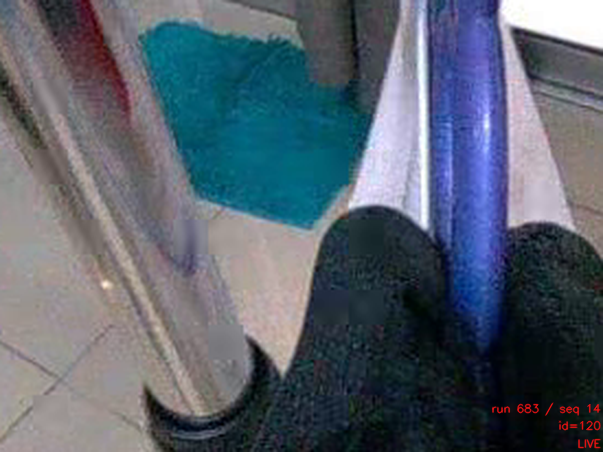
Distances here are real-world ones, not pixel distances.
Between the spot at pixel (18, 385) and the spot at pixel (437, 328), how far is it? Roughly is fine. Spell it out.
one thousand eighty-two millimetres

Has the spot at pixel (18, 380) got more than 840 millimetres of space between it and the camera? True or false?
true

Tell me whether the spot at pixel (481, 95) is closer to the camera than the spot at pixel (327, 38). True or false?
true

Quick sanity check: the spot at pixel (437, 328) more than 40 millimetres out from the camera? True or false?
true

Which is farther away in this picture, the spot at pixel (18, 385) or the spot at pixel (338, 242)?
the spot at pixel (18, 385)

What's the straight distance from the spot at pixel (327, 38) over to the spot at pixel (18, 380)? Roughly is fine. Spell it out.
five hundred fifty-seven millimetres

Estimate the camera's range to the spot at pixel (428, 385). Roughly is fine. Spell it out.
sixty-six millimetres

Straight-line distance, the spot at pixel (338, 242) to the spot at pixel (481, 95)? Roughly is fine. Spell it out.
twenty millimetres

